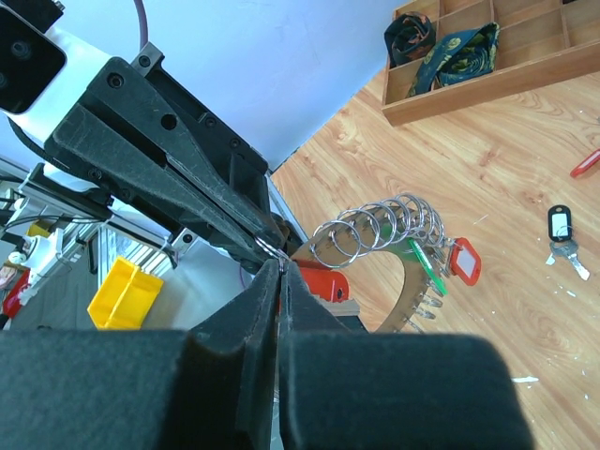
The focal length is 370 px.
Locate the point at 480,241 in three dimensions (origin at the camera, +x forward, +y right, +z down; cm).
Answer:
(46.7, 23.6, 2.4)

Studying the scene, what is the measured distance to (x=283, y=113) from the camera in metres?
0.783

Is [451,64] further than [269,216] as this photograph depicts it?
Yes

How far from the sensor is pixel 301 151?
76.5 cm

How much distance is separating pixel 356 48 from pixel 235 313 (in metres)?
0.778

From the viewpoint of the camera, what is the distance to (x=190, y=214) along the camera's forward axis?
0.655 feet

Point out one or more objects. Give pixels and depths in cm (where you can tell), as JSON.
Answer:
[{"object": "green tag", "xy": [427, 267], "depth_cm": 18.9}, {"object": "black-tagged key", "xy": [562, 228], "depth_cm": 41.3}, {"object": "red tag", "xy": [466, 262]}]

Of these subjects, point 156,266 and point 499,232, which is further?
point 156,266

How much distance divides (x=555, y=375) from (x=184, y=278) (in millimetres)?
676

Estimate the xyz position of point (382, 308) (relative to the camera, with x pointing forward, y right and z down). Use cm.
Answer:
(50.4, 11.7, 11.9)

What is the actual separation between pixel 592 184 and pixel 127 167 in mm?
492

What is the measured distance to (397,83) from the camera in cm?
64.0

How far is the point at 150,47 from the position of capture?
19.2 centimetres

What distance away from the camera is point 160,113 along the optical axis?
0.175m

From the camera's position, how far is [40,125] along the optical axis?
183 millimetres

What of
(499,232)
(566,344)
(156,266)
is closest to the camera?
(566,344)

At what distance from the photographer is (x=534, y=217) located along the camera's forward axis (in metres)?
0.441

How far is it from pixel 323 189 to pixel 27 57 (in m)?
0.534
